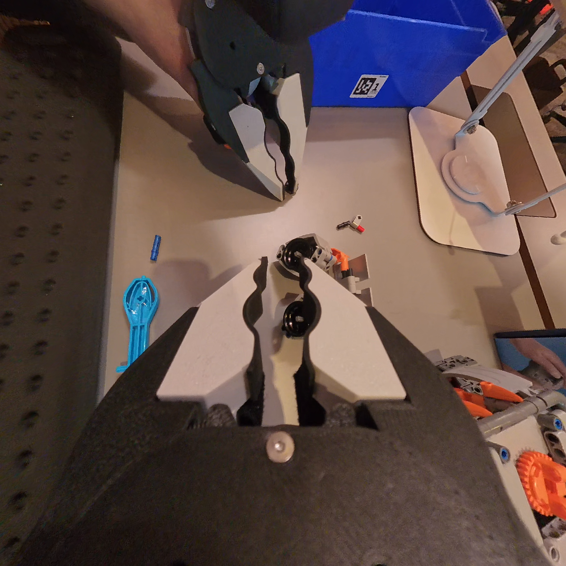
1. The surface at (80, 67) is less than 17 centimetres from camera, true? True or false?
false
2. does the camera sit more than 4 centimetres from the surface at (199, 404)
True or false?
true
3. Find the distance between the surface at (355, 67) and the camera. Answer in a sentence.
The z-distance from the camera to the surface at (355, 67) is 27.0 centimetres.
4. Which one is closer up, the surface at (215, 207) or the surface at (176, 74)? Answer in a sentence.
Looking at the surface at (215, 207) and the surface at (176, 74), what sits nearer the lens is the surface at (176, 74).
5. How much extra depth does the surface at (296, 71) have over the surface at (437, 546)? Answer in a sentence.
The surface at (296, 71) is more remote from the camera than the surface at (437, 546) by 14.5 centimetres.
